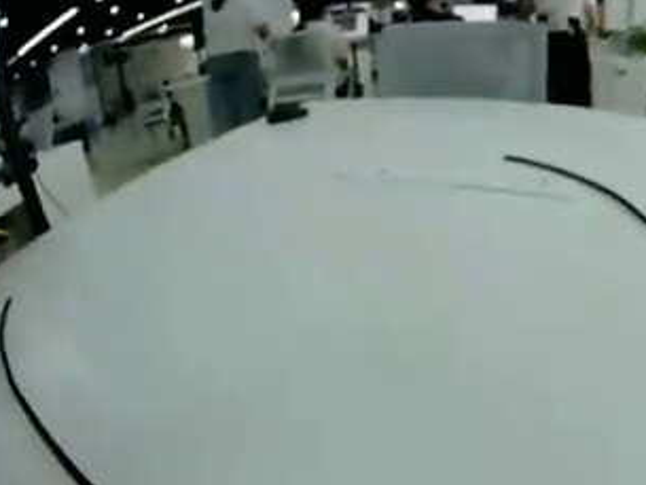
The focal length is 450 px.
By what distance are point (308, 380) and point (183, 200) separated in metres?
0.43

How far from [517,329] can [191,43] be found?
6121mm

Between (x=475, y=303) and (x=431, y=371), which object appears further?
(x=475, y=303)

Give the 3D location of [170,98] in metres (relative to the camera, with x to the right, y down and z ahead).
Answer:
(-1.569, -1.471, 4.214)

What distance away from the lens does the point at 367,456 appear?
0.644 ft

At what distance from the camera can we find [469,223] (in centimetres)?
40.0

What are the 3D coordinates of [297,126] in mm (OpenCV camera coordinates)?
(-59, -249, 939)

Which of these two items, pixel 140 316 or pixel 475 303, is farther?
pixel 140 316

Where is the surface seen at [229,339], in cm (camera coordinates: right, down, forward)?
(-6.6, 6.6, 30.2)

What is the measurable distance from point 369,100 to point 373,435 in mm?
1046

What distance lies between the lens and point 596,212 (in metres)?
0.39

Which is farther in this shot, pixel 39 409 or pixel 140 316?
pixel 140 316

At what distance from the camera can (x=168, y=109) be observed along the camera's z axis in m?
4.33

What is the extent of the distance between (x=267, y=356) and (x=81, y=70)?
604.4 centimetres

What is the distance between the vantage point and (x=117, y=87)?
5229 mm

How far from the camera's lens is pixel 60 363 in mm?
314

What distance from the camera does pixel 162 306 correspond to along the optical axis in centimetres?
36.2

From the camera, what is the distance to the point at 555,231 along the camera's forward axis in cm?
36.2

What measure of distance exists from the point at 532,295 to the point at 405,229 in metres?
0.15

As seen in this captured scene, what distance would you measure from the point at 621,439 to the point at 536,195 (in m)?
0.32

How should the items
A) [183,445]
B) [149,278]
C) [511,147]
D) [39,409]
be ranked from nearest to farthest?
[183,445]
[39,409]
[149,278]
[511,147]

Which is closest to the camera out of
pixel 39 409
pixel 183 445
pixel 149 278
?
pixel 183 445

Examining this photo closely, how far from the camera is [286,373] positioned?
26.0 centimetres
